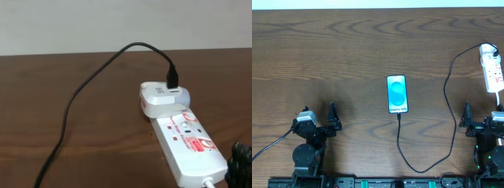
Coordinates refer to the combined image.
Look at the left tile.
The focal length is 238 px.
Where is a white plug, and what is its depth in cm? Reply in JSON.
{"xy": [163, 97], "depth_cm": 33.5}
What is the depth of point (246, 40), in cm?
64.3
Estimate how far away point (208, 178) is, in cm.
26.6
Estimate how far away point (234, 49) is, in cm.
64.4
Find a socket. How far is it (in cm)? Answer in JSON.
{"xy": [188, 143], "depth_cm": 30.2}
